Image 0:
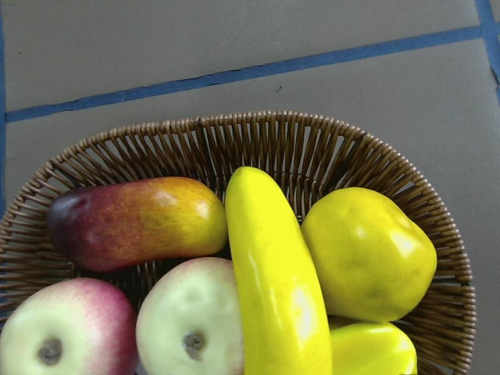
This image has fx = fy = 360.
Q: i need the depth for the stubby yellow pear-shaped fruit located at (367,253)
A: 7.2 in.
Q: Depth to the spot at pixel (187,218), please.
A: 8.6 in.
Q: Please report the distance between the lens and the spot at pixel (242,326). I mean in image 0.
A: 7.0 in.
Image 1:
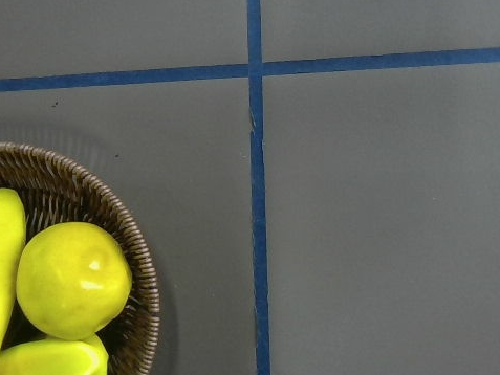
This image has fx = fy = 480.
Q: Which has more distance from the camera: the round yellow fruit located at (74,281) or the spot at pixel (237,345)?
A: The spot at pixel (237,345).
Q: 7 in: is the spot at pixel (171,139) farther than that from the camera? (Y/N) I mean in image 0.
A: Y.
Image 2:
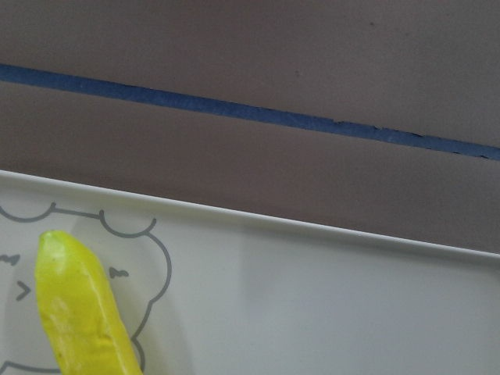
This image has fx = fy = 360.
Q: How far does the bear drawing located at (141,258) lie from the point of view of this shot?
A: 8.2 in.
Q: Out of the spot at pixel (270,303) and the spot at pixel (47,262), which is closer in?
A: The spot at pixel (47,262).
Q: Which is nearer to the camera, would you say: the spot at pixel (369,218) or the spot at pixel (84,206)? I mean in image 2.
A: The spot at pixel (84,206).
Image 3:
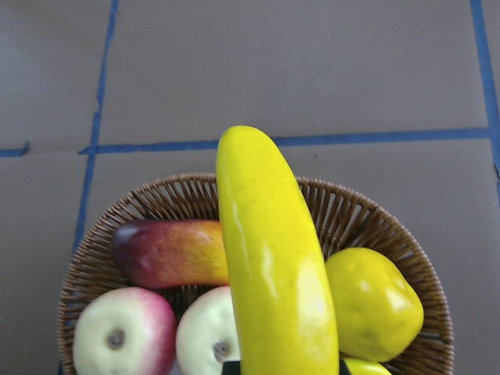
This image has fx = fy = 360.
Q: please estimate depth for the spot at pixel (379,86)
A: 14.0 in.
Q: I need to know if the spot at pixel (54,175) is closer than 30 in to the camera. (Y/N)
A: Y.
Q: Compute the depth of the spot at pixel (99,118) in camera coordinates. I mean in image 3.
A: 16.1 in.
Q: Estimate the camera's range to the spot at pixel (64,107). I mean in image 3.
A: 16.7 in.
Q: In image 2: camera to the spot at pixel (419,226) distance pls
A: 9.8 in.
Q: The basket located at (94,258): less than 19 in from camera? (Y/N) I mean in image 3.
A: Y.
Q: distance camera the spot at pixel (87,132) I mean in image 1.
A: 15.0 in.
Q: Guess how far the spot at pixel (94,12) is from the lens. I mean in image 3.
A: 17.8 in.
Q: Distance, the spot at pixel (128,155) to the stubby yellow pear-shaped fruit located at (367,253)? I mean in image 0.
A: 6.9 in.
